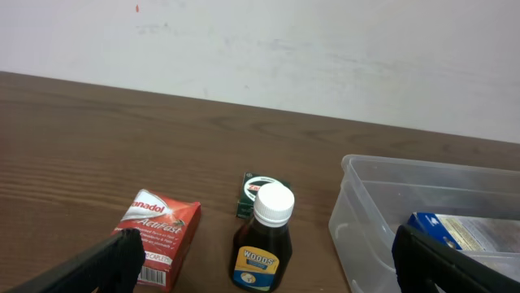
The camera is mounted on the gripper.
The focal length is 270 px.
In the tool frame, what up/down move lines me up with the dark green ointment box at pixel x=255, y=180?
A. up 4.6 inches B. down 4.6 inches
B. down 4.6 inches

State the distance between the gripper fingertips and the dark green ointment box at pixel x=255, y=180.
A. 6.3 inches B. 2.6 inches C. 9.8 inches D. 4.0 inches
C. 9.8 inches

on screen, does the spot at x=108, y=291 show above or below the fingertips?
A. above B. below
B. below

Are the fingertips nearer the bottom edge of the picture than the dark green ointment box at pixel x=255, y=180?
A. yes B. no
A. yes

